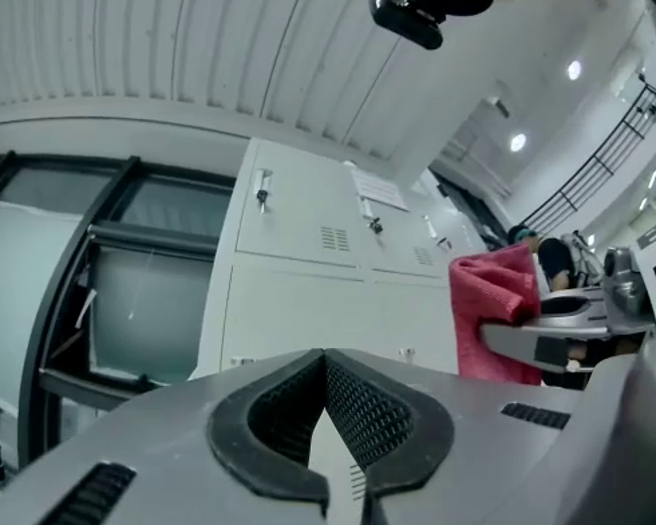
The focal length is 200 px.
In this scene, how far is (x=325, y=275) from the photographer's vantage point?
39.1 centimetres

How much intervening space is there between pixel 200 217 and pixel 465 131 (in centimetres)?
517.3

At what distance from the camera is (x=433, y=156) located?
4.964 feet

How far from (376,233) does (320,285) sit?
0.804ft

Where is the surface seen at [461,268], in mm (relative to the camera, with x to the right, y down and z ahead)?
(109, 6, 151)

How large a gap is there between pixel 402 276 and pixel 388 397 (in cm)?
44.5

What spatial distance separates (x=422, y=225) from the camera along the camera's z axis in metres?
0.675

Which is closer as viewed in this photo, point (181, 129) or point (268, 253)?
point (268, 253)

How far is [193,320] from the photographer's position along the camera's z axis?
930mm

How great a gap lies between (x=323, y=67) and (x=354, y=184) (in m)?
1.199

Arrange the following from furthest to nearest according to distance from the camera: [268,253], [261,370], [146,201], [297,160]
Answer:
1. [146,201]
2. [297,160]
3. [268,253]
4. [261,370]

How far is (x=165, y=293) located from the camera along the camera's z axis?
90.7 centimetres

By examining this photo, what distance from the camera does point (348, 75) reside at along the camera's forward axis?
113.4cm

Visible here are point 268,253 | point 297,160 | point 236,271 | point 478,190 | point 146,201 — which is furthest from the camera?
point 478,190

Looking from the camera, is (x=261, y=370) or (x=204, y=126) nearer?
(x=261, y=370)

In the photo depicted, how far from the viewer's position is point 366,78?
1.156 m

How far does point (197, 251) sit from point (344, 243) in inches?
36.72

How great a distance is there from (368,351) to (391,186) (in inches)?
24.31

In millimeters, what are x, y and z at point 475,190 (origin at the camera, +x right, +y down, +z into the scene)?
(3975, -1857, 4593)

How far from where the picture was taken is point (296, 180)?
20.43 inches

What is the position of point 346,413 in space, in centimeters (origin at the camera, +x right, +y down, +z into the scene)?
(0.9, 7.3, 8.7)

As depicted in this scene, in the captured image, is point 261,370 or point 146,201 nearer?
point 261,370

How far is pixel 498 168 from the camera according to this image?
417.9cm
